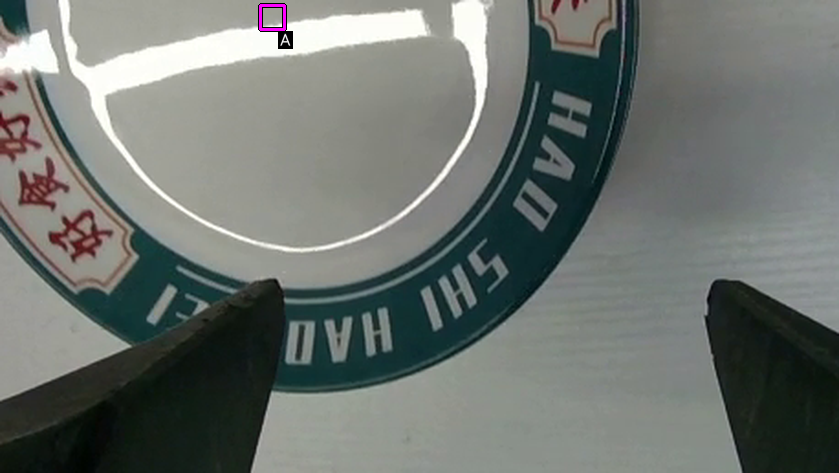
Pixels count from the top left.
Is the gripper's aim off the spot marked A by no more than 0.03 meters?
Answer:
no
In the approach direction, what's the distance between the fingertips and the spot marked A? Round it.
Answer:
Still 0.09 meters.
